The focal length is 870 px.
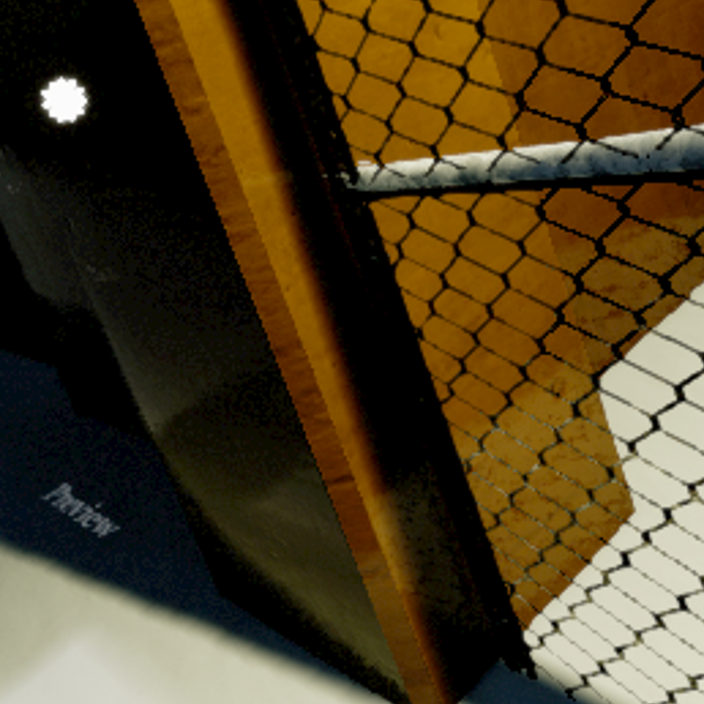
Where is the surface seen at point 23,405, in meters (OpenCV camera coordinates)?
(-2.09, 0.34, 5.31)

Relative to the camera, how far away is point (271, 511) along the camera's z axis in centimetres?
248

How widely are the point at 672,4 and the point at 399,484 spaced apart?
266cm

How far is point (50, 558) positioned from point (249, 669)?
127 centimetres

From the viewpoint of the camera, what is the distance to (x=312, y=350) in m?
2.05

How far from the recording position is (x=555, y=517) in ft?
8.88

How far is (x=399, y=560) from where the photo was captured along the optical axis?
2306mm

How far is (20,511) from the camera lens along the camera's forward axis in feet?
13.3

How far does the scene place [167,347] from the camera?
2.43m

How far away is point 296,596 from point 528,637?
2.02ft

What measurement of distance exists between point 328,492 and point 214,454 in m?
0.50

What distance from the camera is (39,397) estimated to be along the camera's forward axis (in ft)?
17.6

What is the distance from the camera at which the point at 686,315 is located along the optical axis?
3946 mm

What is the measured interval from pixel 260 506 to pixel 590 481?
3.16 feet

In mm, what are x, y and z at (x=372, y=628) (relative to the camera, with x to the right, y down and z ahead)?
(17, 680, 2399)

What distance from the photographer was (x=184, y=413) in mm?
2577

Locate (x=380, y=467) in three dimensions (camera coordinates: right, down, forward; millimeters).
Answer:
(42, 265, 2235)

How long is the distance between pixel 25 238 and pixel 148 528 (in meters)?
1.63
